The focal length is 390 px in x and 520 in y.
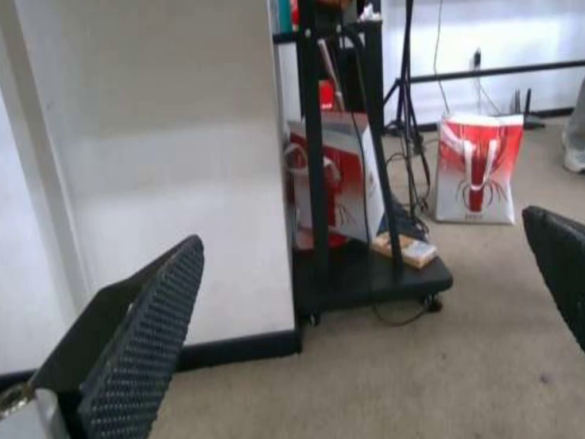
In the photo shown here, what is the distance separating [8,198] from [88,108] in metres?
0.227

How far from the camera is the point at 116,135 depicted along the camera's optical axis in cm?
79.6

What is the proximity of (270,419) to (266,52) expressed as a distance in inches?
21.19

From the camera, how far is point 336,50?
2512mm

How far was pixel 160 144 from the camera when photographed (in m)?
0.803

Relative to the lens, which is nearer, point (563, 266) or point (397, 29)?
point (563, 266)

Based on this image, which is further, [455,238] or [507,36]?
[507,36]

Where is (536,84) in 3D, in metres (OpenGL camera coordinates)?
(1.835, 0.757, -2.707)

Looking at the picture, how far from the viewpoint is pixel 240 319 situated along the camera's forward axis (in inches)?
35.75

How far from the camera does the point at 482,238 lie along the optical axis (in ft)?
4.204

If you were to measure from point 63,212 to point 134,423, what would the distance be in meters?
0.828

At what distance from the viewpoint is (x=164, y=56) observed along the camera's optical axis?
2.495ft

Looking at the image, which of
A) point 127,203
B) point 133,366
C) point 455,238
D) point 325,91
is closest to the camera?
point 133,366

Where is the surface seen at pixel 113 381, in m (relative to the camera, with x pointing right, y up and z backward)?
(-0.034, -0.023, -0.079)

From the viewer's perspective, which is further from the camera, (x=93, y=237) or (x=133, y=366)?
(x=93, y=237)

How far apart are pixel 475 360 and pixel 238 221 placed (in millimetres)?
566

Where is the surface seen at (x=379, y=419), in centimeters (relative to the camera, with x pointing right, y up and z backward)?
(16.9, -28.7, -73.3)

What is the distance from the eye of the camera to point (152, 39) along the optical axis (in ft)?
2.467

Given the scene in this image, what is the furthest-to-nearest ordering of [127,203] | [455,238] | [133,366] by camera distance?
[455,238], [127,203], [133,366]

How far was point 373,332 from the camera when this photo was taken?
37.47 inches

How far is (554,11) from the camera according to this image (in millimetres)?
2607

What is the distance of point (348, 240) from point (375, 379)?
15.89 inches

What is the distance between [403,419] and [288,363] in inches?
11.16
